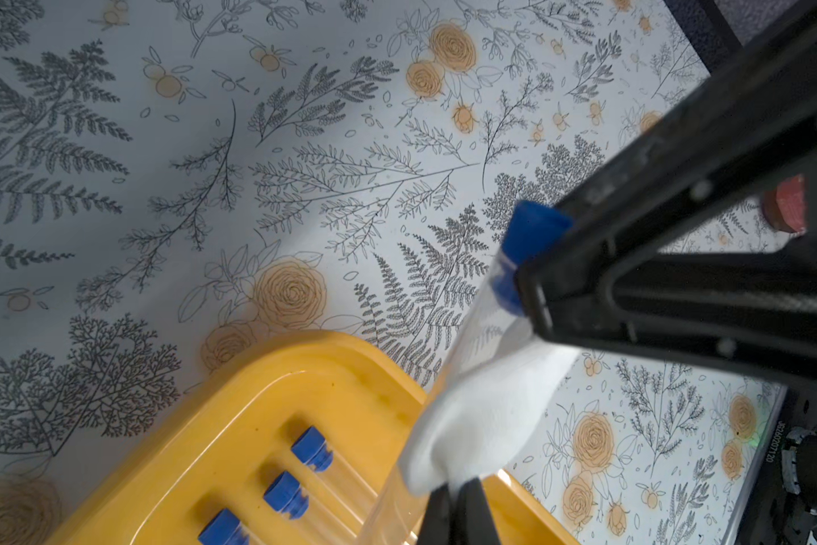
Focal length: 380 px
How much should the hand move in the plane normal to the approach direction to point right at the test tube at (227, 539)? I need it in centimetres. left 10.4, then down 9.5
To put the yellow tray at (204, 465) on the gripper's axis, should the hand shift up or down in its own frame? down
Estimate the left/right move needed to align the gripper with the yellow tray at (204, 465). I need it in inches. left 4.8
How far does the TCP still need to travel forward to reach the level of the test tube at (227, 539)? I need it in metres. 0.045
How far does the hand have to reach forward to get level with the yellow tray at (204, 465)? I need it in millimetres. 67
